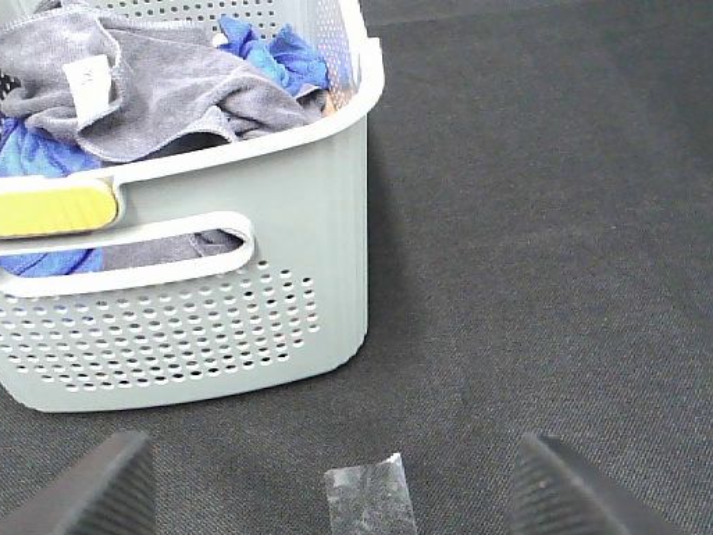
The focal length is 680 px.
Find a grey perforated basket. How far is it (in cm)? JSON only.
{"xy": [171, 320], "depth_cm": 34.8}
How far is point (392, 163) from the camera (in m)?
0.561
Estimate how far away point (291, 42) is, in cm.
59.9
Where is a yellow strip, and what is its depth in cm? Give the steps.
Pixel: (3, 213)
Opposite edges: (5, 180), (6, 238)
Apparent size = √((6 − 5)² + (238 − 180)²) = 58 px
True size ≈ 2.4 cm
Depth = focal length × true size / apparent size = 680 × 2.4 / 58 = 28.1 cm
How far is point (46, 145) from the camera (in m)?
0.458
